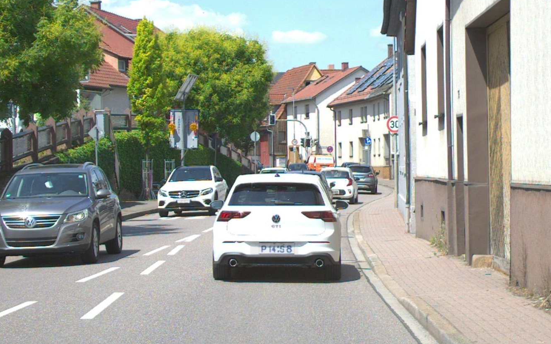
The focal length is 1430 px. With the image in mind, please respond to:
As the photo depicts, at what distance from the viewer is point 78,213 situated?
23058mm

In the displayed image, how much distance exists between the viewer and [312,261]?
18.3 meters

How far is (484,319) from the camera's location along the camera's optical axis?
13.1m

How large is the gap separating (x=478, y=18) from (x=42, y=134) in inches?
854

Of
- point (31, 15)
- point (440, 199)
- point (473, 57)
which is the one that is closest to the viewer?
point (473, 57)

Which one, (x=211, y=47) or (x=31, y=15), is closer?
(x=31, y=15)

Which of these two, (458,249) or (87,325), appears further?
(458,249)

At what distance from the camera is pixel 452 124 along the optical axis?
24.7 m

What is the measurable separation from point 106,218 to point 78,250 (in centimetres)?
72

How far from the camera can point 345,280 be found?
18.7 m

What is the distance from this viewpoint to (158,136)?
60.1 m

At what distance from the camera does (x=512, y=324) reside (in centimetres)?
1256

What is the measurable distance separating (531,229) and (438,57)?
12972 mm

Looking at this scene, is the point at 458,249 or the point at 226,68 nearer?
the point at 458,249

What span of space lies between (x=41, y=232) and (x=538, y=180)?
10163 millimetres

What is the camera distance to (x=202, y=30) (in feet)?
259

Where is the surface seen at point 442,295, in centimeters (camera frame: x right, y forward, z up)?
(194, 1662, -143)

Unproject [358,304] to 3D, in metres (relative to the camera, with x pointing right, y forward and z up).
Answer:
(0.94, 15.94, -1.47)

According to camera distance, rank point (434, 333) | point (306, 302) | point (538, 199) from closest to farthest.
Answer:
point (434, 333)
point (538, 199)
point (306, 302)

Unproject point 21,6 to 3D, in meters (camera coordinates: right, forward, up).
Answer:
(-5.56, 31.27, 3.61)

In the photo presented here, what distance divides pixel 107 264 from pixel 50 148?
17.7 metres

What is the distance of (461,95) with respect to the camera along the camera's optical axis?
72.8 feet

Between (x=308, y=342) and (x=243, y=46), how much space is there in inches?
2518
